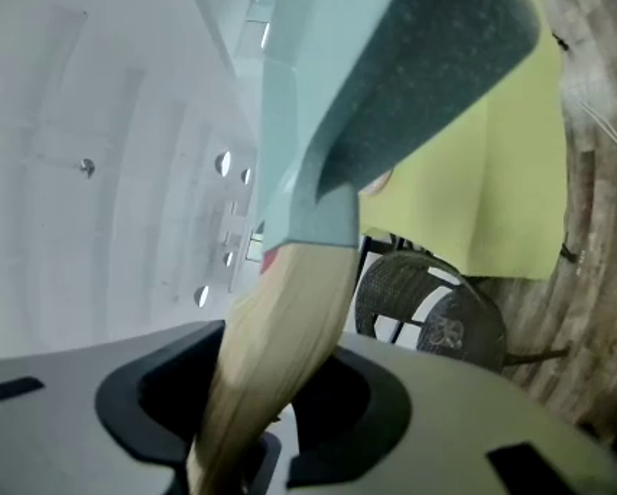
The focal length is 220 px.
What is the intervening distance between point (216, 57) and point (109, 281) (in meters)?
3.980

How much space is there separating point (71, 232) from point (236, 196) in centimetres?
519.7

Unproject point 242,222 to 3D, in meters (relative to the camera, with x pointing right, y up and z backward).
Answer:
(-2.136, 0.798, -6.795)

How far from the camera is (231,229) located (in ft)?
22.078

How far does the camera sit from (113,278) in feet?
9.448

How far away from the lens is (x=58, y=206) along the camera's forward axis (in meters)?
1.464

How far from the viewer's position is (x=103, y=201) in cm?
220.3

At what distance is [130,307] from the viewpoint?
352.0 centimetres

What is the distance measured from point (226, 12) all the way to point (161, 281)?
5970mm

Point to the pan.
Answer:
[273,353]

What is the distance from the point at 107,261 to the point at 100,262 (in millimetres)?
159

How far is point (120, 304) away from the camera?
318.2 cm

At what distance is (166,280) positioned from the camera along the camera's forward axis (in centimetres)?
465.1

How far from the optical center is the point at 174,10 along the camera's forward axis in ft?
3.450

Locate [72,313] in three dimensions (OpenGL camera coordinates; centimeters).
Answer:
(-332.8, -118.8, -203.4)
